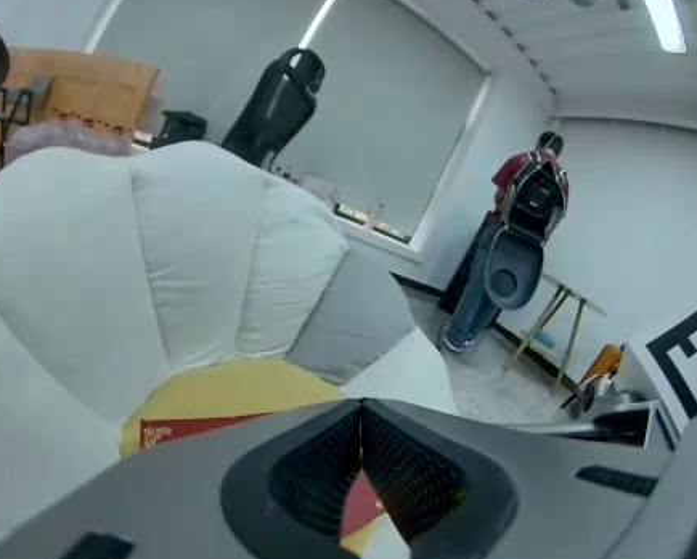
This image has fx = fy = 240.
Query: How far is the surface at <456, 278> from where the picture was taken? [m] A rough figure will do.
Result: About 2.23 m.
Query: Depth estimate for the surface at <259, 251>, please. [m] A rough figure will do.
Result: The camera is 0.44 m from the surface at <259, 251>.
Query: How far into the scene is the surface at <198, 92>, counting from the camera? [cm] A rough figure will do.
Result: I'd estimate 150 cm.
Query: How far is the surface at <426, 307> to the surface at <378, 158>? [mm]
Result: Somewhere around 1485 mm.
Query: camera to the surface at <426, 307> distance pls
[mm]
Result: 2169 mm or so.
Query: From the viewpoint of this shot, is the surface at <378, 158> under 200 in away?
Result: Yes.
